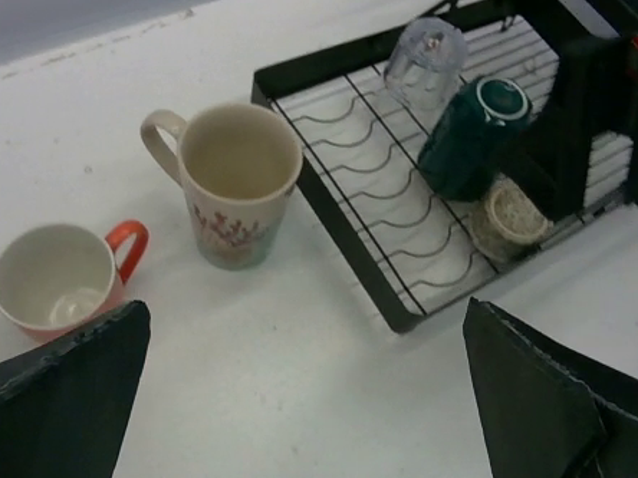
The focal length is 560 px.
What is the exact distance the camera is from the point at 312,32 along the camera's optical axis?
0.68m

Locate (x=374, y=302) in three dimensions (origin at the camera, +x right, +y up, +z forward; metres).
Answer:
(0.051, -0.058, 0.514)

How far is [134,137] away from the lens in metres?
0.57

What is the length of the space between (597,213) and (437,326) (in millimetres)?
198

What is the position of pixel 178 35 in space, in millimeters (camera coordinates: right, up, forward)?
(-160, 234, 648)

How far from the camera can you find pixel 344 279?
53.6cm

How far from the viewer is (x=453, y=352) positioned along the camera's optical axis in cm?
51.9

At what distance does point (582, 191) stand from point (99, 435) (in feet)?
0.92

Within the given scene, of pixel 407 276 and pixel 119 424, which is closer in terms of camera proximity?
pixel 119 424

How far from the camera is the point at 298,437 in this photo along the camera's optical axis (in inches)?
18.25

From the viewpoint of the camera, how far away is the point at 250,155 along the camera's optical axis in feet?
1.55

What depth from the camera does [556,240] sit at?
557 mm

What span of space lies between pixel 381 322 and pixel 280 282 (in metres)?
0.10

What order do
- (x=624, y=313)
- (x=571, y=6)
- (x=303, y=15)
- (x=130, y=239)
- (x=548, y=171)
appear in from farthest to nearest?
(x=571, y=6), (x=303, y=15), (x=624, y=313), (x=130, y=239), (x=548, y=171)

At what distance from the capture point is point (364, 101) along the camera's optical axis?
0.62 meters

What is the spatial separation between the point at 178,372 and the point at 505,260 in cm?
32.1

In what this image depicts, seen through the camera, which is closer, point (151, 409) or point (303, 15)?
point (151, 409)

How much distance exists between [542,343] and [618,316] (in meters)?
0.53

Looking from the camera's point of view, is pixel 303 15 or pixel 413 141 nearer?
pixel 413 141

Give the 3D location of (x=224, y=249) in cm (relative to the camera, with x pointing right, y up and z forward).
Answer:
(-8.0, -0.9, 47.8)

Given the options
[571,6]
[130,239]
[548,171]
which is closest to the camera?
[548,171]

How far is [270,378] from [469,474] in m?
0.19

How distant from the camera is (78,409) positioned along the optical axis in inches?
4.41
